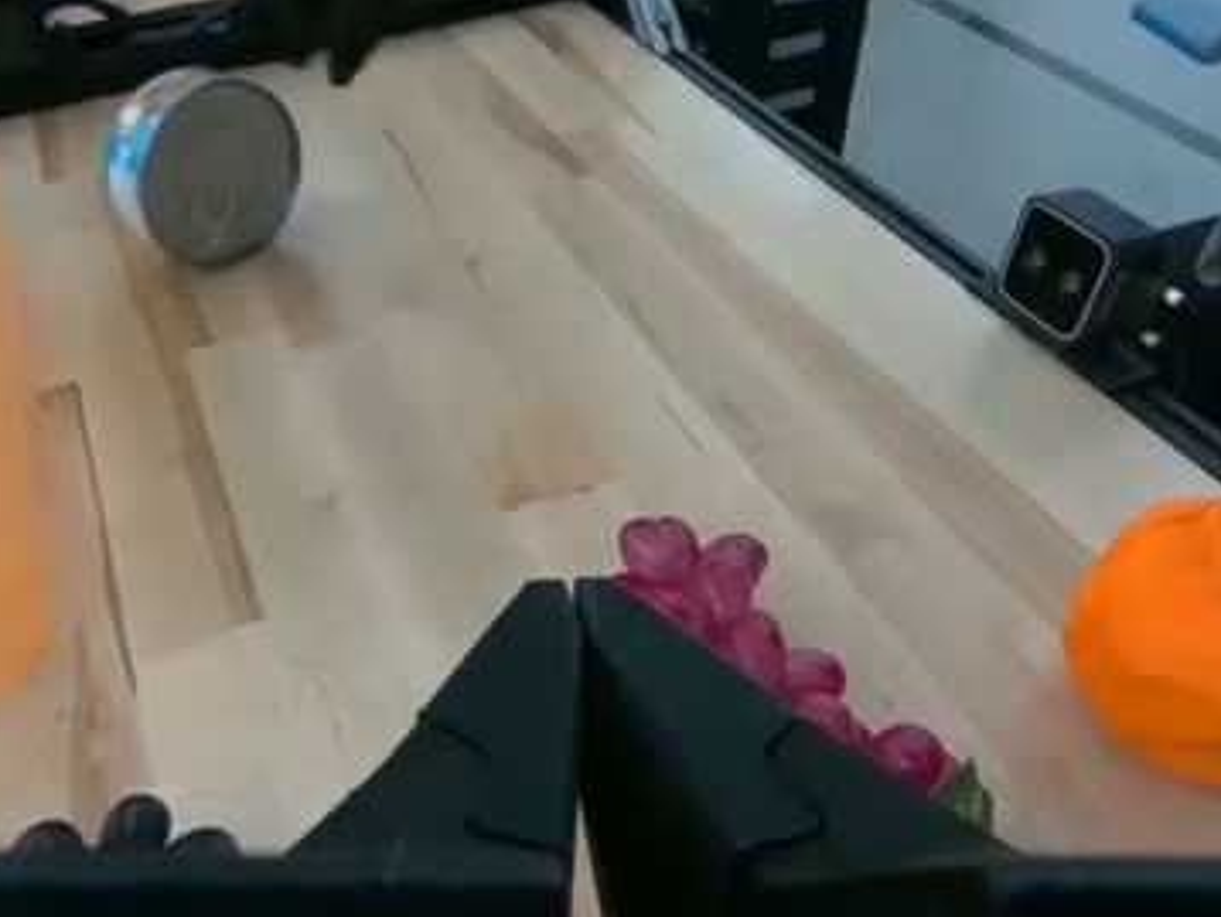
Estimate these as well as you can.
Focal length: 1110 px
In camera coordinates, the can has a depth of 479 millimetres.
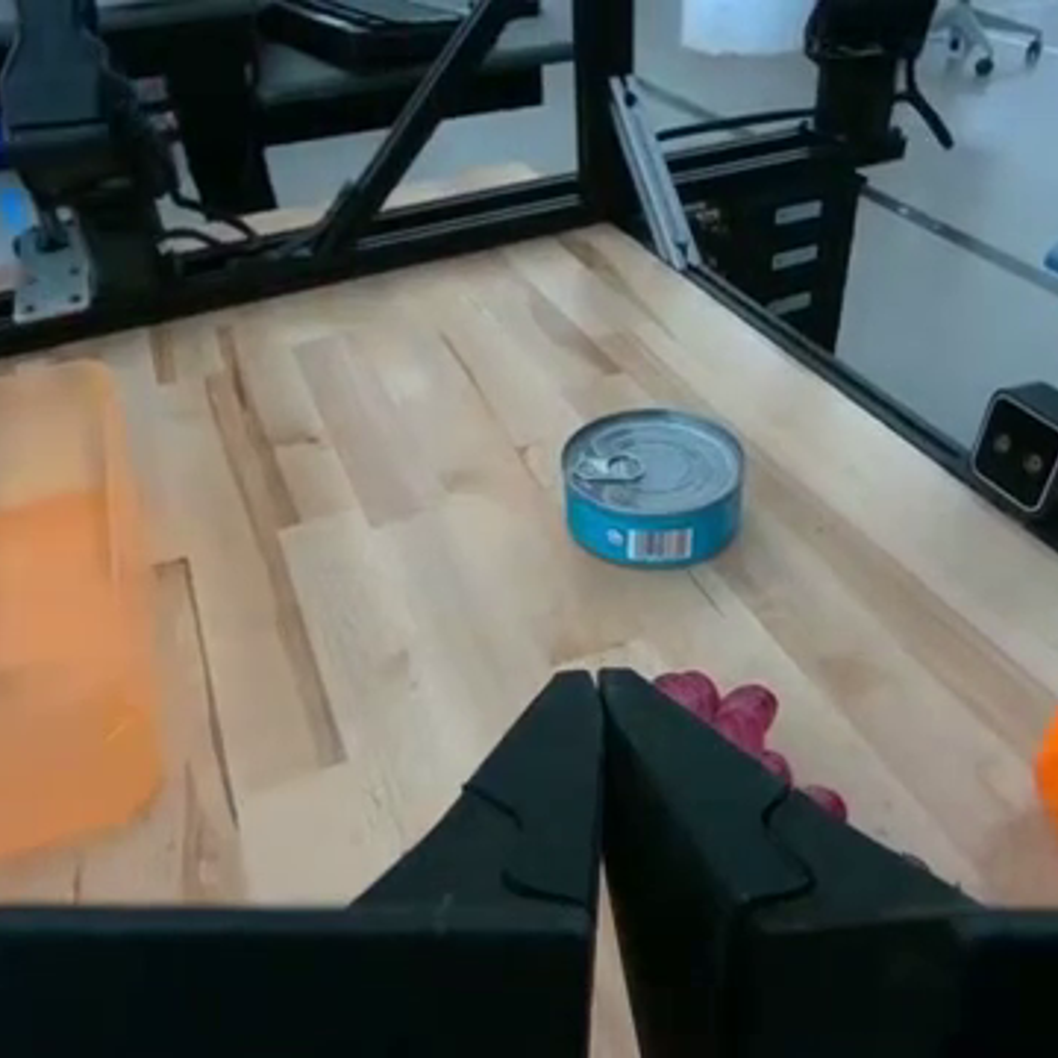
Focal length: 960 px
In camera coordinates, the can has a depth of 445 millimetres.
